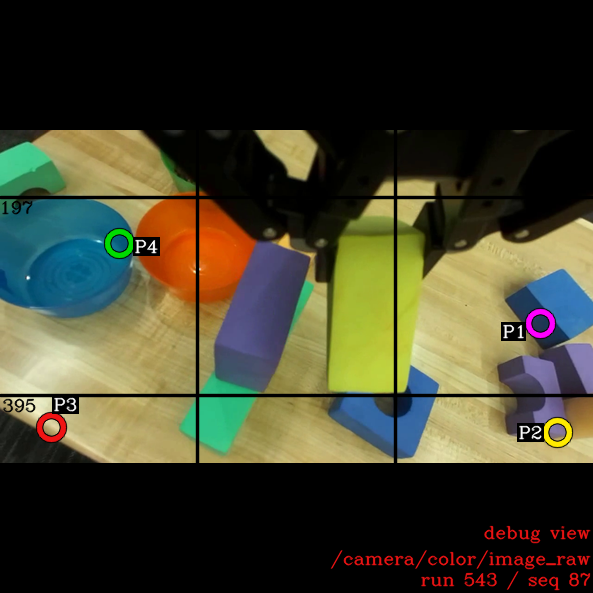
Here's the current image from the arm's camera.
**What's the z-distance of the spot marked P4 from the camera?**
Roughly 0.355 m.

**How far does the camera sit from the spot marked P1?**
Roughly 0.398 m.

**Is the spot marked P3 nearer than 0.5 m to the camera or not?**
Yes.

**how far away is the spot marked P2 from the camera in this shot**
Roughly 0.322 m.

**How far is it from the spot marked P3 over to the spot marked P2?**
Roughly 0.457 m.

